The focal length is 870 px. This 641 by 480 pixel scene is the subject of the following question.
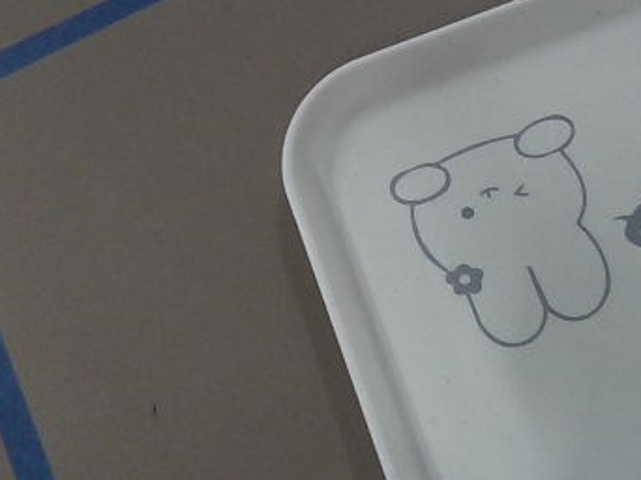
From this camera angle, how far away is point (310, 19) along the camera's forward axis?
0.959 feet

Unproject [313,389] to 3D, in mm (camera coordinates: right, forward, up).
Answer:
(-2, 256, -43)

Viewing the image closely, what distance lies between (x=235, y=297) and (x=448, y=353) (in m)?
0.067

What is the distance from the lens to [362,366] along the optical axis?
249 millimetres

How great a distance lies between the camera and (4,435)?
268mm

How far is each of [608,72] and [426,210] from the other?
0.074m

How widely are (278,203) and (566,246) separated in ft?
0.294

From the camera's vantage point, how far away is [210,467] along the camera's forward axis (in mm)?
255

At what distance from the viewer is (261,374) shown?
260mm

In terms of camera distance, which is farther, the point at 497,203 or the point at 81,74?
the point at 81,74

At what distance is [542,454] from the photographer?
0.237 meters

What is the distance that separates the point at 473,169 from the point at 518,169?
14mm

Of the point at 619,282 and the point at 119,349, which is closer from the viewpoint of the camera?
the point at 619,282

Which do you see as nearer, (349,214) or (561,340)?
(561,340)

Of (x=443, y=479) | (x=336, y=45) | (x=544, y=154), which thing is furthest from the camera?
(x=336, y=45)

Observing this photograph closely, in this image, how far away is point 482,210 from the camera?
26.1cm

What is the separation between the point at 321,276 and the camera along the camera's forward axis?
0.826 feet

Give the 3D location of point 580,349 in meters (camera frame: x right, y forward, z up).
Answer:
(0.074, 0.244, -0.031)

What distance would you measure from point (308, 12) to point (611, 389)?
0.156 meters

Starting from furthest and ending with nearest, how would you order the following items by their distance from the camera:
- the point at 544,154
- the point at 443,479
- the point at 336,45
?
the point at 336,45
the point at 544,154
the point at 443,479

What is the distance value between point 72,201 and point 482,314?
134 mm

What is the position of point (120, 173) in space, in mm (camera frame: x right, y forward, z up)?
(-63, 287, 21)

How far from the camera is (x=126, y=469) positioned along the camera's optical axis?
25.9cm
